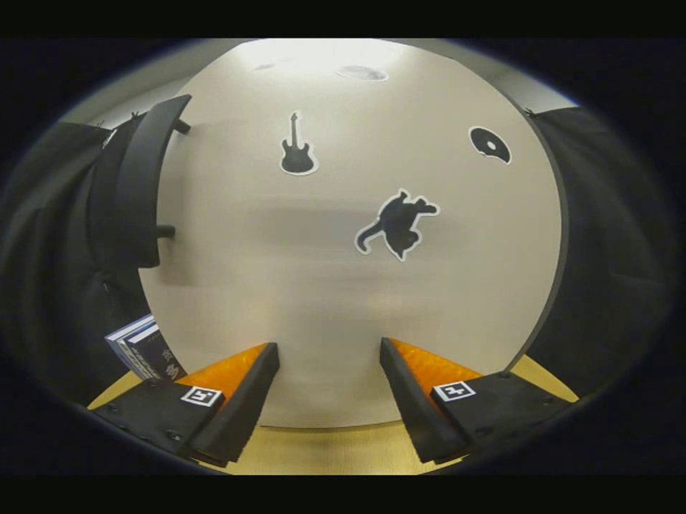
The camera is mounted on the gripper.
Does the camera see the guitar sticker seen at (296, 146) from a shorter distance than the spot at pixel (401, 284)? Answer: Yes.
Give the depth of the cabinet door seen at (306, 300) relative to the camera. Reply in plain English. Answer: Roughly 15.1 centimeters.
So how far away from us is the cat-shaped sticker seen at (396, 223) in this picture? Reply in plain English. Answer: I'd say 14.7 centimeters.
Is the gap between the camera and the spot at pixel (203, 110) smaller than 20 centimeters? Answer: Yes.
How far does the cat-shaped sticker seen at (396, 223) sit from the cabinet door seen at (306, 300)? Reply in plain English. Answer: Roughly 8.3 centimeters.
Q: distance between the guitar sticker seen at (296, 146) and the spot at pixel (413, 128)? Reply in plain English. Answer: Straight line: 8.2 centimeters.
